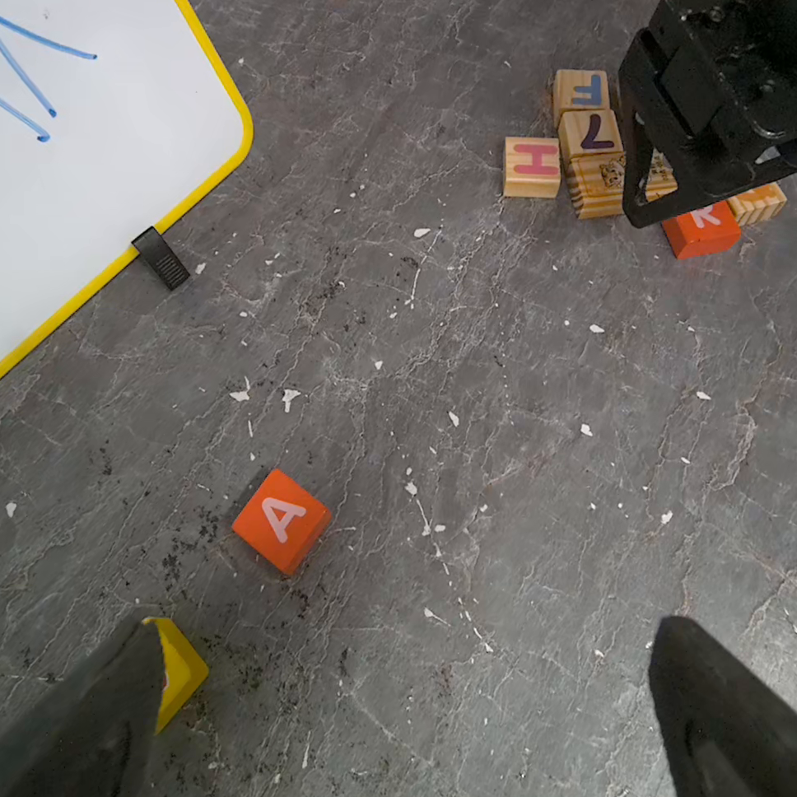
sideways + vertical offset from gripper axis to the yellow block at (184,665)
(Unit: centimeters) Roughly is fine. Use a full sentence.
To line the gripper up with the yellow block at (184,665), it should move 8 cm to the left and 11 cm down.

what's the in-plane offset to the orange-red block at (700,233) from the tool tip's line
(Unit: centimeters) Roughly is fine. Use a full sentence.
Centering the claw on the orange-red block at (700,233) means moving it 15 cm to the right and 1 cm up.

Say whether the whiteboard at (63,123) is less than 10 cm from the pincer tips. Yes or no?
No.

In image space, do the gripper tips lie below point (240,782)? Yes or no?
No.

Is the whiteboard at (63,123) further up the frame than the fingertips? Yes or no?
Yes.

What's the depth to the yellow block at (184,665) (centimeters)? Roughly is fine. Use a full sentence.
The depth of the yellow block at (184,665) is 21 cm.

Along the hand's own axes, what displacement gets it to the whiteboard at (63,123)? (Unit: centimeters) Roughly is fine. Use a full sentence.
The TCP reaches the whiteboard at (63,123) after a tool-frame translation of 15 cm to the left, 6 cm up and 20 cm forward.

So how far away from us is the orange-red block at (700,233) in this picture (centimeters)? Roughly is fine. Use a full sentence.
Along the camera's viewing axis, the orange-red block at (700,233) is 28 cm out.

